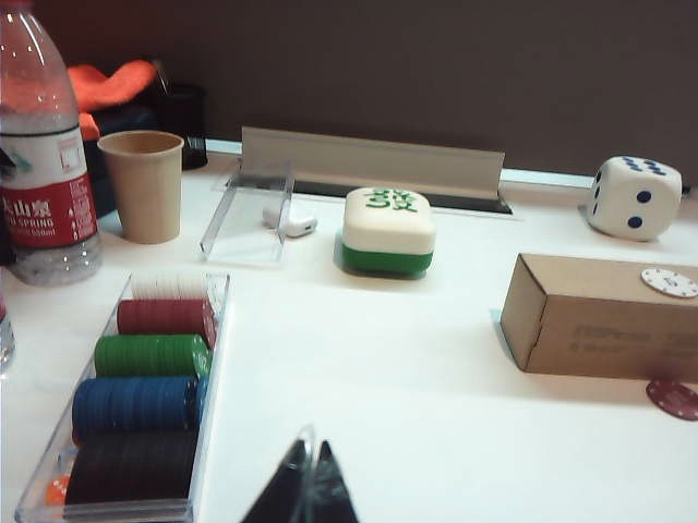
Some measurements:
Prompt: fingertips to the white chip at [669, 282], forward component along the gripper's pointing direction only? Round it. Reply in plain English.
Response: In the pointing direction, the distance still to close between the jaws and the white chip at [669, 282] is 10 inches.

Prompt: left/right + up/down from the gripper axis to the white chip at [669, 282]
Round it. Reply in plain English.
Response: The in-plane displacement from the gripper axis to the white chip at [669, 282] amounts to 9 inches right and 4 inches down.

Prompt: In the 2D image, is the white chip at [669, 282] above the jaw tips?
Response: Yes.

